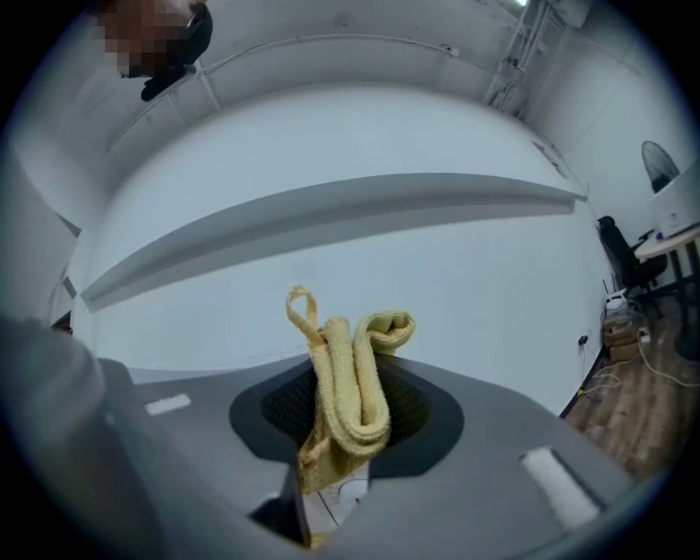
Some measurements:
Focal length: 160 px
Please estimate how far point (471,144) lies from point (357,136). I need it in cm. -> Looks like 68.4 cm.
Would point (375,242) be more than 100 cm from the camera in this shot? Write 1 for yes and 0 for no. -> 0
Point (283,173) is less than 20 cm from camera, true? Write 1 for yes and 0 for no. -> 0
